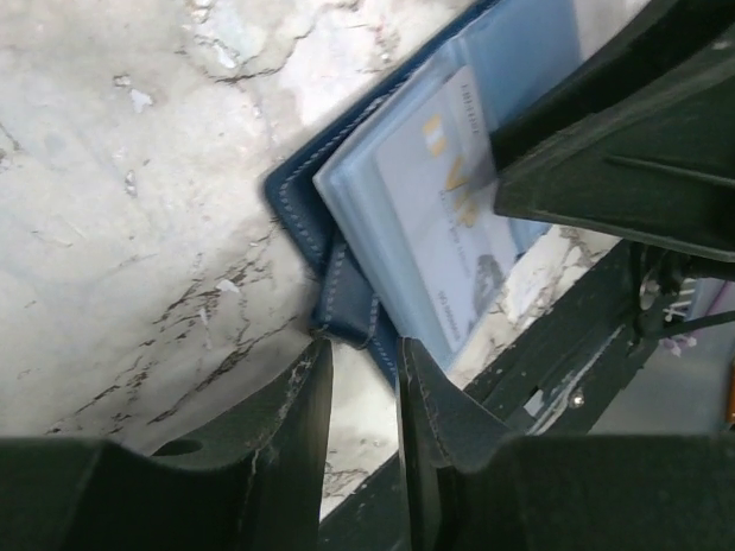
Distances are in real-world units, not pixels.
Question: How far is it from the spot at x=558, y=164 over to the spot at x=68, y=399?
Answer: Somewhere around 14.4 cm.

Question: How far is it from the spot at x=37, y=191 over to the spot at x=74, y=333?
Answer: Somewhere around 3.1 cm.

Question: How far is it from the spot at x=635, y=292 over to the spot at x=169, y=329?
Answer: Somewhere around 30.6 cm.

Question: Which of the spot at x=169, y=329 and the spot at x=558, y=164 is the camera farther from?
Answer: It's the spot at x=558, y=164.

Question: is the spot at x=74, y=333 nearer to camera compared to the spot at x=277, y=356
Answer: Yes

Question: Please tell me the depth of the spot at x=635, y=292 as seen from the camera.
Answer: That's 33.3 cm.

